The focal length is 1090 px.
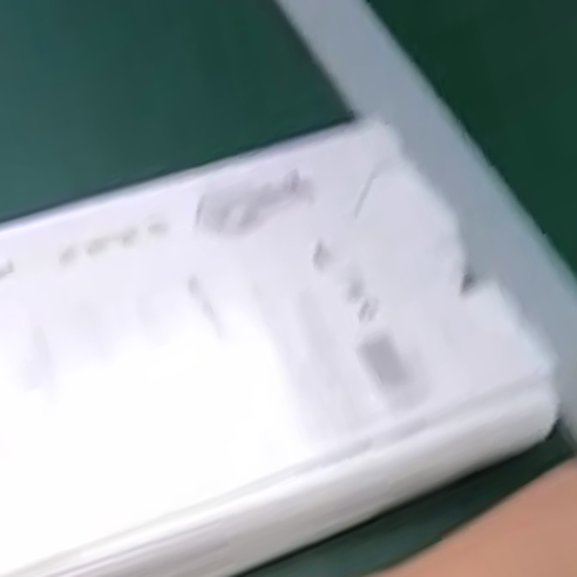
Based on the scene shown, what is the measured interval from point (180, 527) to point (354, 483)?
0.065m

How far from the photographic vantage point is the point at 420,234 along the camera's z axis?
43.9 cm

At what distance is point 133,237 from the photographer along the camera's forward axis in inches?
16.62

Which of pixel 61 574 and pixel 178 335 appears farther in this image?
pixel 178 335

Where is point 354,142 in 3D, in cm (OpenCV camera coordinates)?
(2.8, -6.2, 46.6)

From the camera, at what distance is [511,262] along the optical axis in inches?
17.43

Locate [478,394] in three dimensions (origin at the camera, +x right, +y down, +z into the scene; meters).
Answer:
(0.068, 0.038, 0.395)

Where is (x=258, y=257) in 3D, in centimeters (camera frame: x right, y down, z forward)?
(-1.2, -1.2, 42.5)

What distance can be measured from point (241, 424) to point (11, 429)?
0.262ft

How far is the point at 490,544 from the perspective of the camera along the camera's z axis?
1.084 feet

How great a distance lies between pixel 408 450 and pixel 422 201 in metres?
0.114

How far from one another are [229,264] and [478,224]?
0.344ft

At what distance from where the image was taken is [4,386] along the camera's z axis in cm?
38.2

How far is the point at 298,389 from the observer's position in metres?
0.392

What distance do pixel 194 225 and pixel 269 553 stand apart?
13.0 centimetres

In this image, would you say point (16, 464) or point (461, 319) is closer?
point (16, 464)

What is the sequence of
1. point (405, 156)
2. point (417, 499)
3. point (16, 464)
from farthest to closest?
point (405, 156)
point (417, 499)
point (16, 464)

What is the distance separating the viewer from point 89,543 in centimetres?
35.1

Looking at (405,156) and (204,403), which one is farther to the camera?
(405,156)

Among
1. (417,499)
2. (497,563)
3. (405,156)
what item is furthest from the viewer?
(405,156)

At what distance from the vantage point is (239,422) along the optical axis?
0.380 m

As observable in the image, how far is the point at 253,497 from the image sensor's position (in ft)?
1.209
